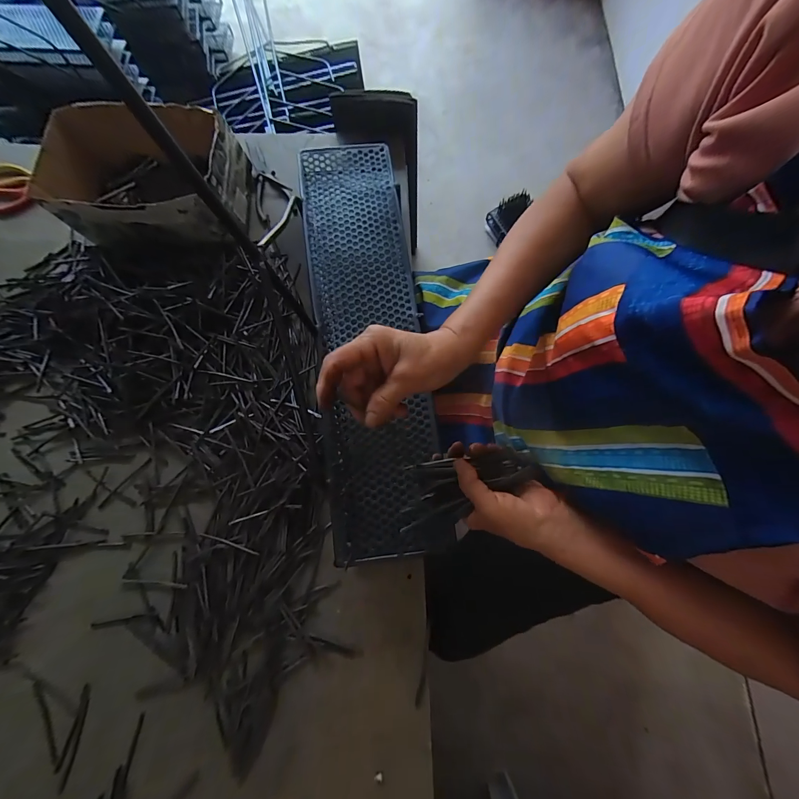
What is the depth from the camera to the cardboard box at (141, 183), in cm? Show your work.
Opposite edges: (30, 178), (254, 178)
Actual size across the view ~ 37.2 cm
Size in the image = 254 - 30 = 224 px
Focal length ~ 340 px
Depth = focal length * actual size / size in the image = 340 * 37.2 / 224 = 56.5 cm
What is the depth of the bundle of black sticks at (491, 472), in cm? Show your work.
Opposite edges: (401, 511), (543, 475)
Actual size across the view ~ 15.8 cm
Size in the image = sqrt((543 - 401)**2 + (511 - 475)**2) = 146 px
Depth = focal length * actual size / size in the image = 340 * 15.8 / 146 = 36.8 cm
